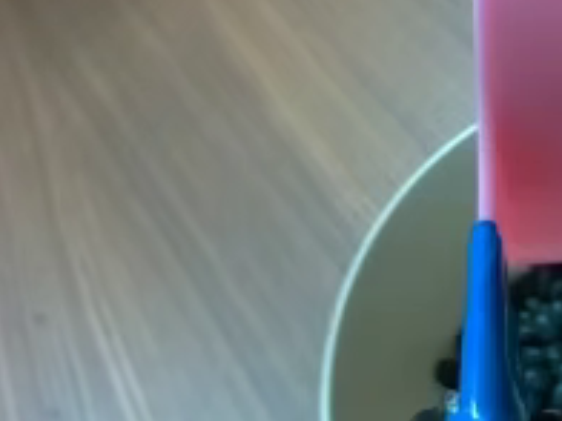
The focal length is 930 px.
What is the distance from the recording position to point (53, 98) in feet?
2.172

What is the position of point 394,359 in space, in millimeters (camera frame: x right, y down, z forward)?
(38, 49, 314)

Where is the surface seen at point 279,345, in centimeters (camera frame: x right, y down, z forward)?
(0.2, 6.2, 45.4)

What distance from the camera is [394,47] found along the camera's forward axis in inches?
19.12

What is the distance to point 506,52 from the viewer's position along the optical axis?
0.326 feet

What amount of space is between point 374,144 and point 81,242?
0.196 metres

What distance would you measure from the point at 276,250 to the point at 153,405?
0.094 metres

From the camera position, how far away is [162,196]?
55.1cm

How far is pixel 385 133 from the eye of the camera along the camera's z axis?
0.465m

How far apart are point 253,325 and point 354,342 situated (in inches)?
6.58

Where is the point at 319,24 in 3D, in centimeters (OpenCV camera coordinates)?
(2.3, -10.5, 52.9)

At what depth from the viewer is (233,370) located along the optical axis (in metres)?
0.464

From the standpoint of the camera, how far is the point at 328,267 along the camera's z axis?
45.4 cm

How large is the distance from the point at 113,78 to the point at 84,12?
8.3 cm

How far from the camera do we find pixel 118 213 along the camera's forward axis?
568 millimetres

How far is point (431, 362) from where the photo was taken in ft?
1.057
